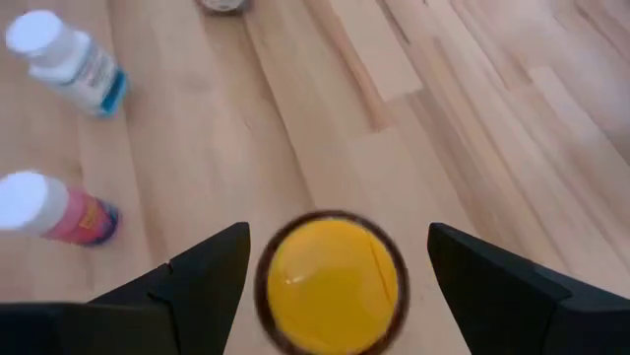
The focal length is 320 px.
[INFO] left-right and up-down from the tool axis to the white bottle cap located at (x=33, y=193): 18.2 centimetres to the left, then 2.0 centimetres down
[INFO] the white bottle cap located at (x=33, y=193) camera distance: 19.4 centimetres
